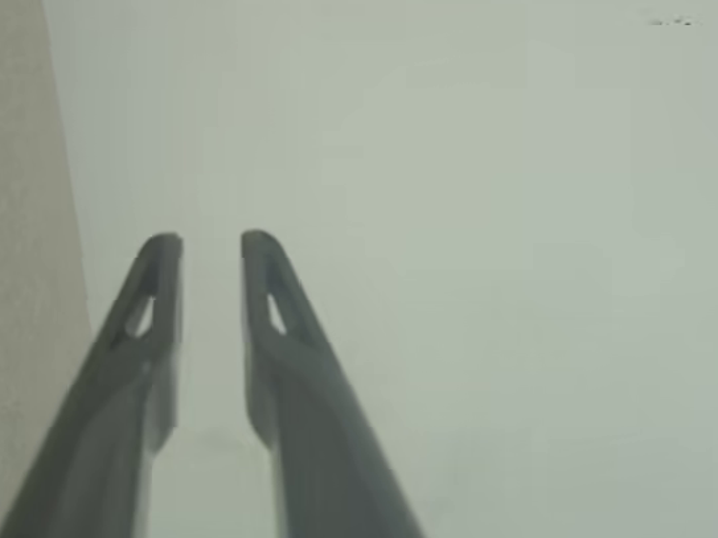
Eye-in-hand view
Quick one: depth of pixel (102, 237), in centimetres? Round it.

68 cm.

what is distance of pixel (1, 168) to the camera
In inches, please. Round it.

11 in.

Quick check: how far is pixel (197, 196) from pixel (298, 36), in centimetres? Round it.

20 cm.

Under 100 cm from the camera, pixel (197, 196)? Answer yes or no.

Yes.

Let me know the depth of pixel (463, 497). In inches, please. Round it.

41 in.

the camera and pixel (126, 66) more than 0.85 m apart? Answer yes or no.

No.

